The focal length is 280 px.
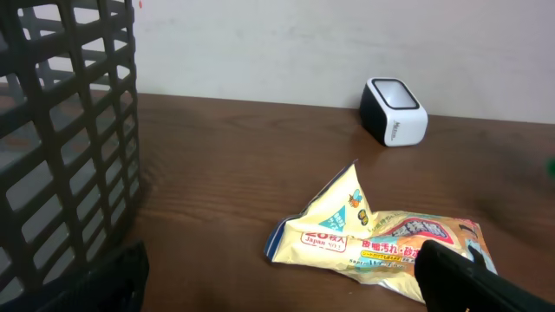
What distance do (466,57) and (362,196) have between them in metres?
0.494

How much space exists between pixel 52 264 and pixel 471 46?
0.728 meters

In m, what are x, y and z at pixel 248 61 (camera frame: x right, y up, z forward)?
(-0.062, 0.191, 0.562)

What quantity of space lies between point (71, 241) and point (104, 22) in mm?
141

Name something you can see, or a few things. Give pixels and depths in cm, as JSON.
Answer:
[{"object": "packet", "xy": [381, 238], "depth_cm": 24.9}]

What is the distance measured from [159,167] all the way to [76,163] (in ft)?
0.723

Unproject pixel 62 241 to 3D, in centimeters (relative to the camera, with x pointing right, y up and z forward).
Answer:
(-13.3, -5.2, 17.0)

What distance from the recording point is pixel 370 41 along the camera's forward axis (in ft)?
1.826

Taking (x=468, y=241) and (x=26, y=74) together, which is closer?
(x=26, y=74)

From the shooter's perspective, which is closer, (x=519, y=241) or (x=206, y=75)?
(x=519, y=241)

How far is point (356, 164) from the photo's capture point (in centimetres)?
44.6

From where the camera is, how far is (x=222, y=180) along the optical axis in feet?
1.234

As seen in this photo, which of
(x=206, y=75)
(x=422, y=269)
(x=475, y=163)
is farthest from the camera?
(x=206, y=75)

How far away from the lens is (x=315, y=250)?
0.244 m

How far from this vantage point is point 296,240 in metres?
0.246

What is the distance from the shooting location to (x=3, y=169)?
4.68 inches

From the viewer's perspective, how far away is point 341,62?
1.891ft

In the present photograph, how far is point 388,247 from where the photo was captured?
241 millimetres
